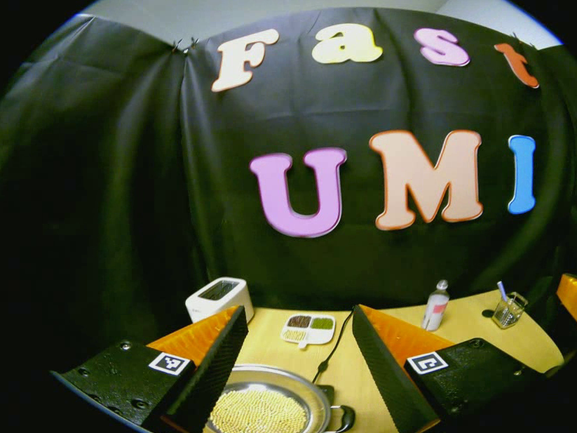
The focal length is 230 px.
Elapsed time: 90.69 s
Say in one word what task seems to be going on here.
Cooking
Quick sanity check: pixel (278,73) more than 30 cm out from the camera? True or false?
true
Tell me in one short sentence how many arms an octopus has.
An octopus has eight arms.
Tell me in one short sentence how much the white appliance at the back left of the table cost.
I can't tell its price from a photo.
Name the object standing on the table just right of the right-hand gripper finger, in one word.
Bottle
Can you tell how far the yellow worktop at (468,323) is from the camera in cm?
45.2 cm
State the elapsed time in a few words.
90.69 seconds
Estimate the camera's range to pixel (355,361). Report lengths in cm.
44.3 cm
